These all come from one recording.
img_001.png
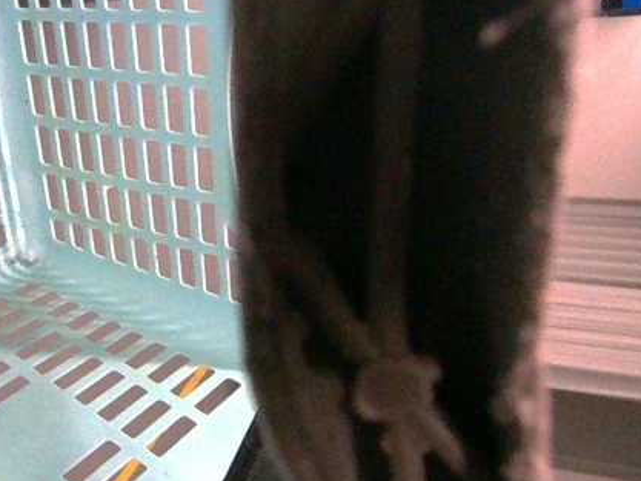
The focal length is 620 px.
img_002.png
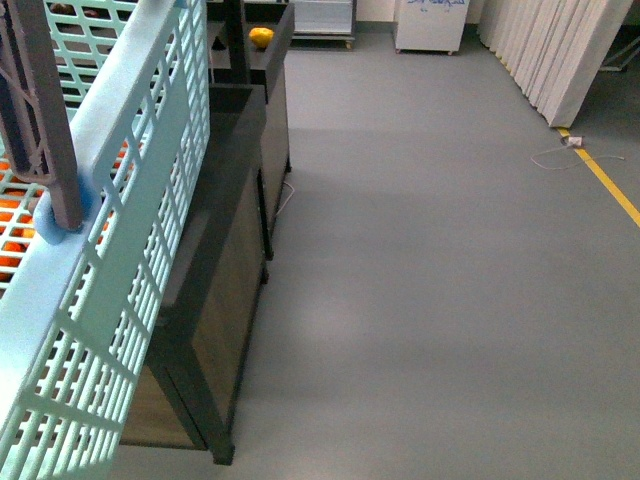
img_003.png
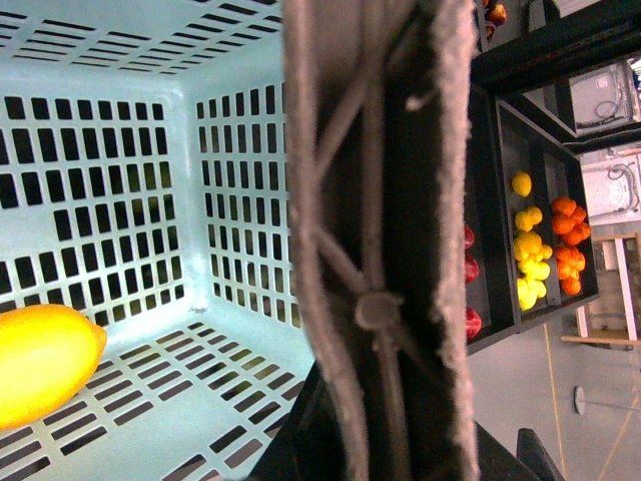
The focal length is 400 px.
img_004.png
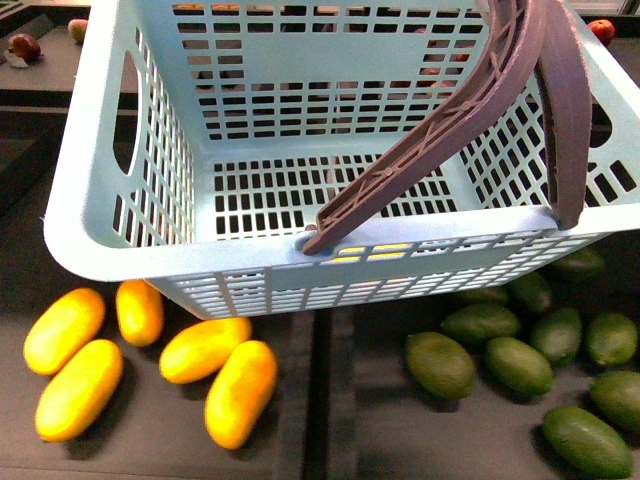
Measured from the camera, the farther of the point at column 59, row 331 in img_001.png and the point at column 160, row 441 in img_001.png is the point at column 59, row 331 in img_001.png.
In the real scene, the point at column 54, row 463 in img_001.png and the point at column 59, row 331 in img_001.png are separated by 7.8 centimetres, point to point.
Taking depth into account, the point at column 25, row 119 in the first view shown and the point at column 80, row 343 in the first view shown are 13.3 centimetres apart.
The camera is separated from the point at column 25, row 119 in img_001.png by 32.9 centimetres.
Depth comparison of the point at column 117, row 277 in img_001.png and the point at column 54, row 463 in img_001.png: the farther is the point at column 117, row 277 in img_001.png.
